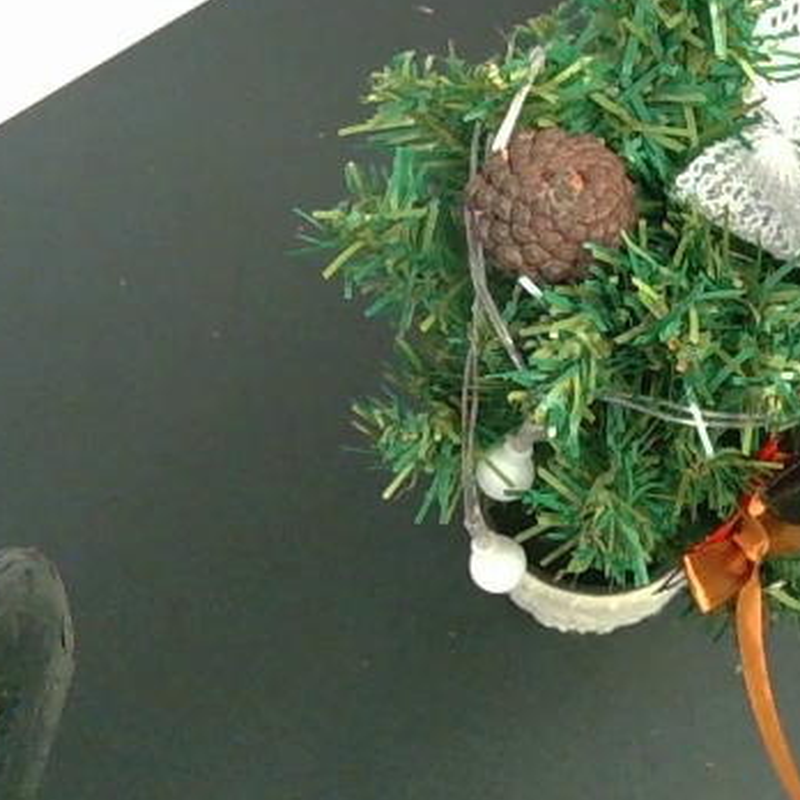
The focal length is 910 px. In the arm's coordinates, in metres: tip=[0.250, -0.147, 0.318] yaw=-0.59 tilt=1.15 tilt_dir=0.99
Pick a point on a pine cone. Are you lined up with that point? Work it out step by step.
Pine cone: pixel (559, 191)
Where the gripper would land, going straight down: below the image
Offset right in the image ≈ 0.013 m
Offset up in the image ≈ 0.112 m
Image right, in the arm's axes = (cos(yaw), sin(yaw)) = (cos(-0.59), sin(-0.59)) = (0.831, -0.556)
Image up, in the arm's axes = (-sin(yaw), cos(yaw)) = (0.556, 0.831)
Move = offset right × image right + offset up × image up = 0.013 × (0.831, -0.556) + 0.112 × (0.556, 0.831) = (0.073, 0.086) m
New position = tip + move = (0.250, -0.147) + (0.073, 0.086) = (0.323, -0.061) m
Length of the move = √(0.073² + 0.086²) = 0.113 m
Lined up (within 0.02 m)? 0.113 ≥ 0.02, so no
